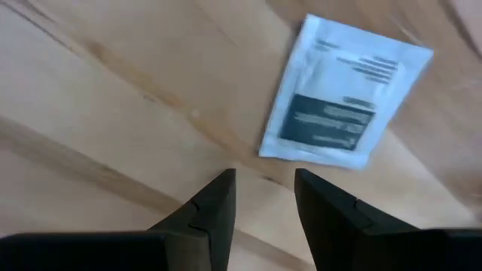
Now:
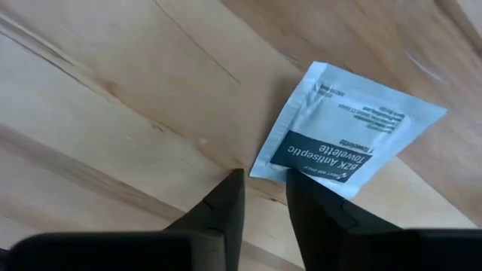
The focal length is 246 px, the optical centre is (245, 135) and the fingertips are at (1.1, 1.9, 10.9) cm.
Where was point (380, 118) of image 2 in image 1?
[376, 68]
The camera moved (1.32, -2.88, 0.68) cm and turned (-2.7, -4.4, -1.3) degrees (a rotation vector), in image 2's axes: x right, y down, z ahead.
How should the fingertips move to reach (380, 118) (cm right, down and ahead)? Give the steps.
Match in image 1: (376, 68)
Lens distortion: small
Corrected for the turn = (376, 68) rotated by (2.7, 4.4, 1.3) degrees = (405, 55)
Disparity in y = 55 - 118 = -63 px
Pixels from centre = 55 - 135 = -80 px
Depth = (focal length * move down - pixels from centre * move ahead) / disparity = (246 * (-2.88) - (-80) * 0.68) / (-63) = (-708.48 - (-54.4)) / (-63) = -654.08 / (-63) = 10.4 cm
Right of the camera = (x - centre x) * depth / focal length = (380 - 245) * 10.4 / 246 = 5.7 cm
Down from the camera = (y - centre y) * depth / focal length = (118 - 135) * 10.4 / 246 = -0.7 cm
From the fingertips = (right, down, depth) - fingertips = (5.7, -0.7, 10.4) - (1.1, 1.9, 10.9) = (4.6, -2.6, -0.5) cm
Between the fingers? no
